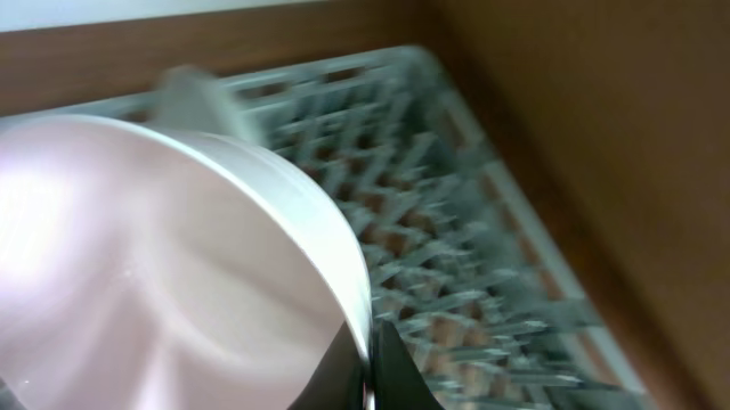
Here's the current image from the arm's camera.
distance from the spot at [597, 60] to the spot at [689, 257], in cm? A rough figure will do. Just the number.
28
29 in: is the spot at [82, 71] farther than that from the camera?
no
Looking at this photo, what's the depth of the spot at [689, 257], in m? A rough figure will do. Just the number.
0.46
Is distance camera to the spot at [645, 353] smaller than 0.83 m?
yes
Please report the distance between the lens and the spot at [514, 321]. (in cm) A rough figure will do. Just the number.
39
